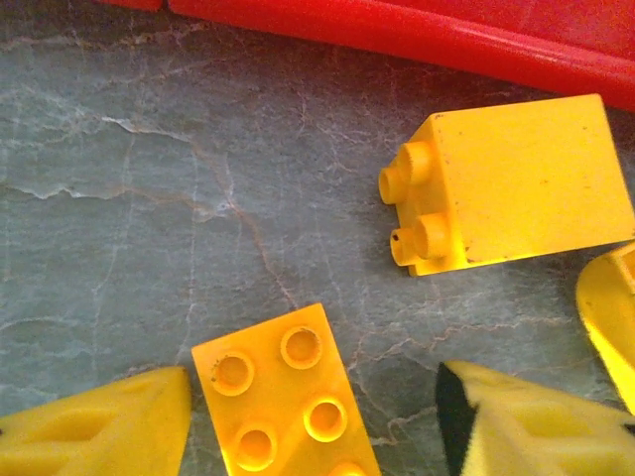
So how far away from us is the spot at (95, 120) in this picture?
(a) 103 millimeters
(b) 70 millimeters
(c) 48 millimeters
=> a
how far past the spot at (529, 192) is the spot at (214, 110), depth-wise
(a) 62 millimeters
(b) 29 millimeters
=> b
Of the spot at (31, 56) and the spot at (208, 371), which sits deeper in the scene?
(a) the spot at (208, 371)
(b) the spot at (31, 56)
=> b
